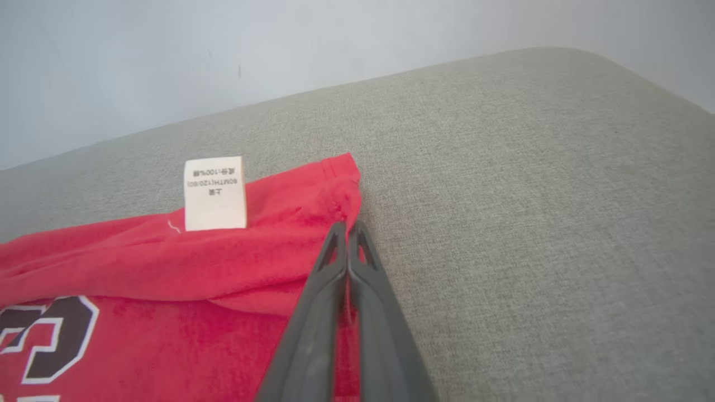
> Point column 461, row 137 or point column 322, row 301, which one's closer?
point column 322, row 301
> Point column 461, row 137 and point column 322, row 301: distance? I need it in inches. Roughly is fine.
7
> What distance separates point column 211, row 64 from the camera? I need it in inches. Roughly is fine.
17
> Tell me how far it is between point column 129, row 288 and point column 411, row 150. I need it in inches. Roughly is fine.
7
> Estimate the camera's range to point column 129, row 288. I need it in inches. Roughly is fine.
5
